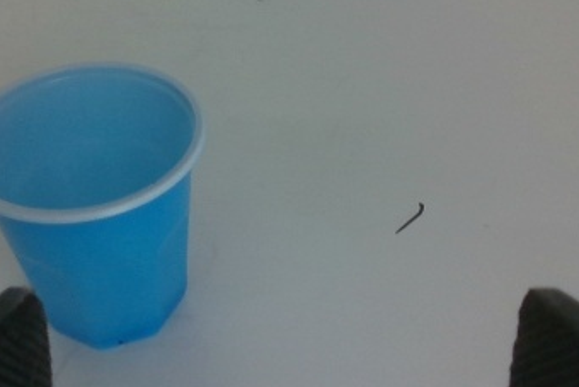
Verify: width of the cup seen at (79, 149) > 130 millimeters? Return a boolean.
False
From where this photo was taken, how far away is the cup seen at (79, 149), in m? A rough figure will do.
0.27 meters
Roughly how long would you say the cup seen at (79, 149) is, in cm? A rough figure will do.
9 centimeters
